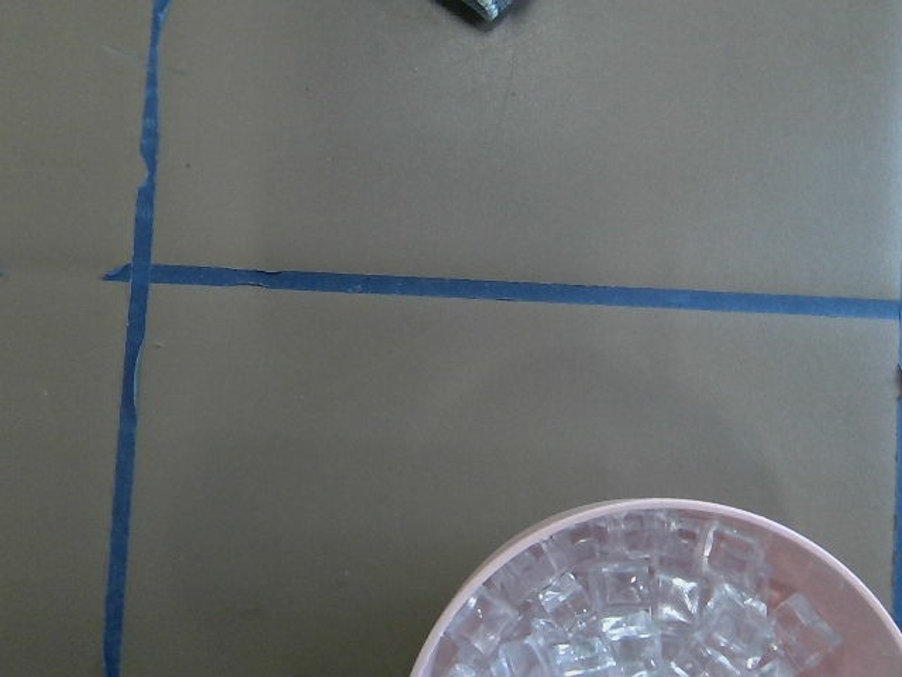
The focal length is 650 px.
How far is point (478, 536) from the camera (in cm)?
33.6
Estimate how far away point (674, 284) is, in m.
0.34
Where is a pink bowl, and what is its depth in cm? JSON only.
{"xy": [806, 570], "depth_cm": 25.6}
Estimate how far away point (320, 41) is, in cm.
34.6
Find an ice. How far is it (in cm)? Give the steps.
Pixel: (806, 638)
Endpoints: (783, 648), (820, 616)
Apparent span = √((820 - 783)² + (648 - 616)²) = 49 px
Physical span ≈ 2.1 cm
Depth = focal length × physical span / apparent span = 650 × 2.1 / 49 = 27.9 cm
